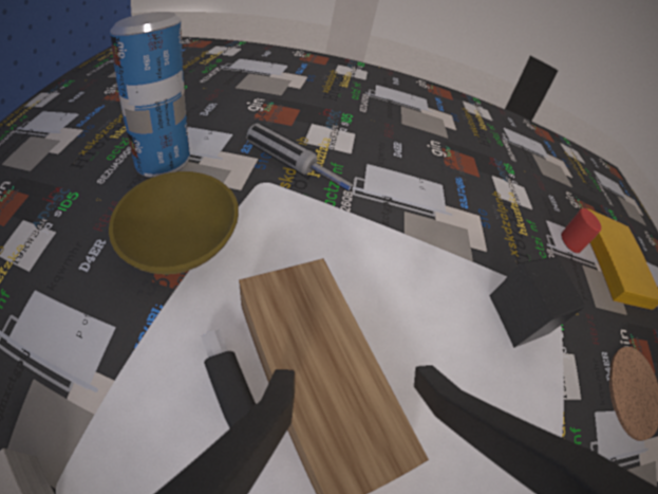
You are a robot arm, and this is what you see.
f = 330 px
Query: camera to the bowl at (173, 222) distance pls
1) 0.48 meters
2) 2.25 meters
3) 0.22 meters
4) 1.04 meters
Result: 3) 0.22 meters
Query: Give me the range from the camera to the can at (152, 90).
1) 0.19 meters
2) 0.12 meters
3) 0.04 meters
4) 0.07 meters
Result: 1) 0.19 meters
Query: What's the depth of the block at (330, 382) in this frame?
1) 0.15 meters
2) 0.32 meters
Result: 1) 0.15 meters
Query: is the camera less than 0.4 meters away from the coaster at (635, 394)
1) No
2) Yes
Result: 2) Yes
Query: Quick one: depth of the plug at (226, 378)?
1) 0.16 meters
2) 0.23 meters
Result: 1) 0.16 meters
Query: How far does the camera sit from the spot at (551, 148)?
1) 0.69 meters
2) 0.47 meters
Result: 2) 0.47 meters
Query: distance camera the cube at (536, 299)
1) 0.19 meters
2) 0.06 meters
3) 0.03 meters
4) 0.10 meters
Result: 1) 0.19 meters
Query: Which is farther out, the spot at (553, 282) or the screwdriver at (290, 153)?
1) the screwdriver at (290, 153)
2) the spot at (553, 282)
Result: 1) the screwdriver at (290, 153)
